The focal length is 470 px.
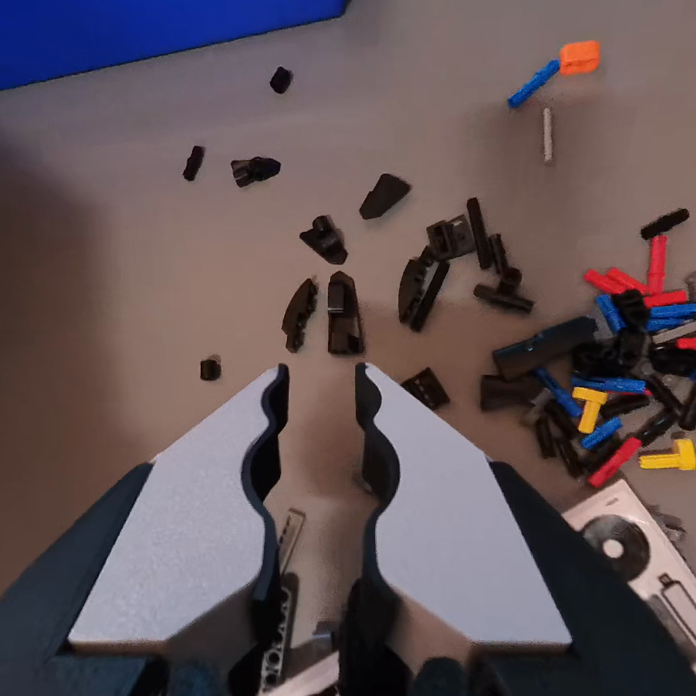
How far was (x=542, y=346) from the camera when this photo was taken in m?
0.190

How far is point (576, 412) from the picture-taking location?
18.3cm

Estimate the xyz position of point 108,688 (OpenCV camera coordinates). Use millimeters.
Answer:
(-29, 42, 50)

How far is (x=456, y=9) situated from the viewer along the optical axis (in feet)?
0.818

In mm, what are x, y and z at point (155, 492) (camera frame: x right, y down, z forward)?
(-36, 27, 82)

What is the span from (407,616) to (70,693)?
0.044 metres

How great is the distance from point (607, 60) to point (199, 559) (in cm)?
25.8

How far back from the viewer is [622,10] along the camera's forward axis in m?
0.235

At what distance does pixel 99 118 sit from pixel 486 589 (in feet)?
0.976

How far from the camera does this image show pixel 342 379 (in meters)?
0.206

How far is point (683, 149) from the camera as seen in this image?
0.213 meters

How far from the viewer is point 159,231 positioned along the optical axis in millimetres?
242

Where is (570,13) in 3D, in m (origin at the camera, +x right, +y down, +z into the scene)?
(0.096, -0.142, 0.239)

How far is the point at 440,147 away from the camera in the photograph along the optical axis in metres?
0.231

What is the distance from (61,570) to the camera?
2.56 inches
